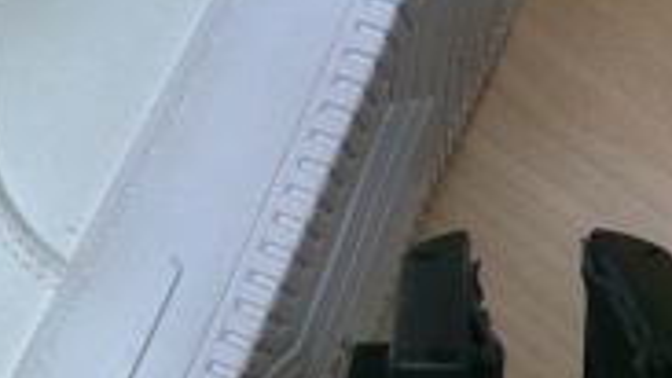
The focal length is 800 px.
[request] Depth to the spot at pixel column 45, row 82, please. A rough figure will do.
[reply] roughly 15 cm
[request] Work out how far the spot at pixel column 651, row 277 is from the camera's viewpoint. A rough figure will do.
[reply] roughly 9 cm
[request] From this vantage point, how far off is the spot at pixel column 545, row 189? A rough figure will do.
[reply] roughly 22 cm
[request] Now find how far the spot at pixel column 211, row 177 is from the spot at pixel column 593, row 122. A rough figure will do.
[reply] roughly 13 cm
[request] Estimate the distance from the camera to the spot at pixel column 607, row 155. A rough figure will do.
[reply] roughly 22 cm
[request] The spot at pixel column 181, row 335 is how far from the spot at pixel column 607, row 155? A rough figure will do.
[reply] roughly 14 cm
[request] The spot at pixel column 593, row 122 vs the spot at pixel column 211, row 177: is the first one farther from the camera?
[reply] yes
